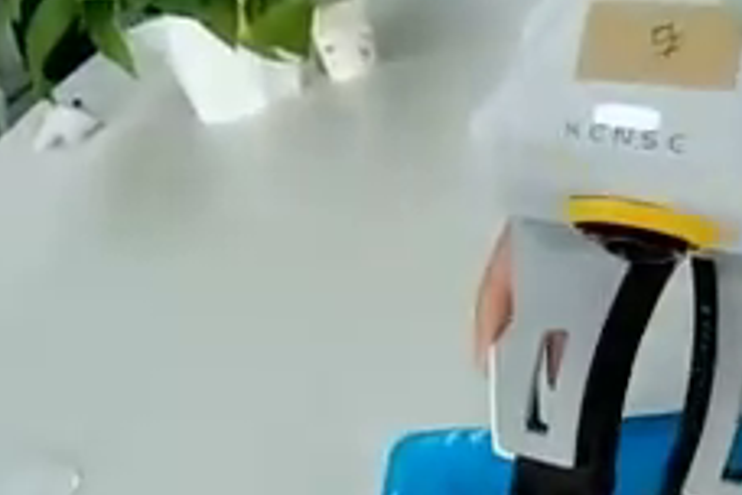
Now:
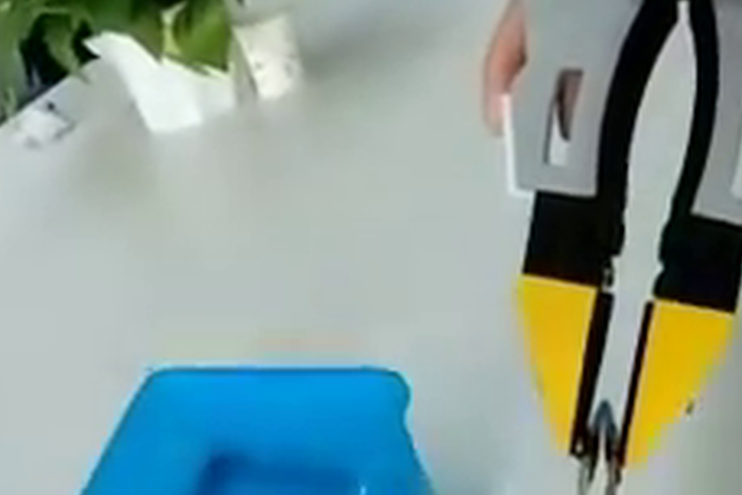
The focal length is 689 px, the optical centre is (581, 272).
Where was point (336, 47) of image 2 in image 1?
[398, 26]
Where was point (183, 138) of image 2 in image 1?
[243, 130]
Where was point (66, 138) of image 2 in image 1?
[97, 136]
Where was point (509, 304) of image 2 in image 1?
hidden
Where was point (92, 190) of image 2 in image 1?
[154, 193]
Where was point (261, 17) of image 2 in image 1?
out of view
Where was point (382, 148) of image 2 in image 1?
hidden
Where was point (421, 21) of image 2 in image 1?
out of view
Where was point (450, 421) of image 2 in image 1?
hidden
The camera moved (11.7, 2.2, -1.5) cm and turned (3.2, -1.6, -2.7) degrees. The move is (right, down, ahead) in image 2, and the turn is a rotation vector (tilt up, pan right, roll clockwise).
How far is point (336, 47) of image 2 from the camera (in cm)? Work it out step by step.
Same point in image 1: (398, 26)
Lens distortion: too large to triangulate
Estimated depth ≈ 74.6 cm
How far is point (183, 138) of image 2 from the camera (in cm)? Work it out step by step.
Same point in image 1: (243, 130)
Lens distortion: too large to triangulate
Estimated depth ≈ 58.9 cm
